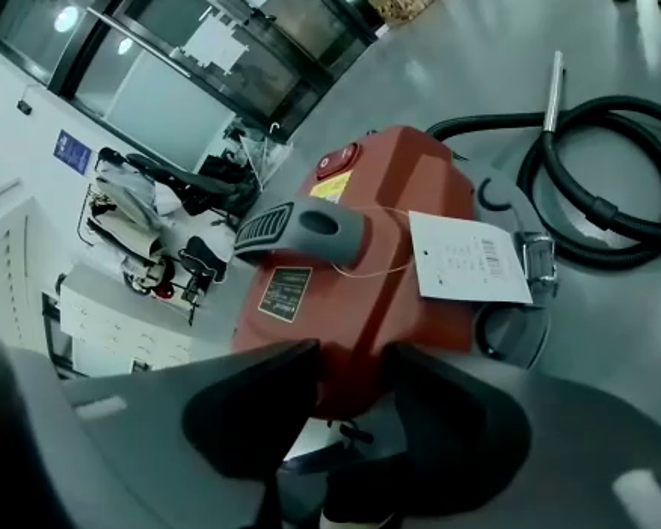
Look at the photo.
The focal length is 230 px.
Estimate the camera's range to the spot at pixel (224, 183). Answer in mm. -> The camera is 2139 mm from the spot at pixel (224, 183).
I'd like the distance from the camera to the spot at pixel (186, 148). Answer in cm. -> About 215.0 cm from the camera.
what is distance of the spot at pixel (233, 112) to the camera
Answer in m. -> Its depth is about 2.071 m.
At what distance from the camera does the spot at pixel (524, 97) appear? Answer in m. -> 0.438 m or so.
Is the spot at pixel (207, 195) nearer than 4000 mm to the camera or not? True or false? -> True
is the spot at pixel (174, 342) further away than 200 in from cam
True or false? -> False
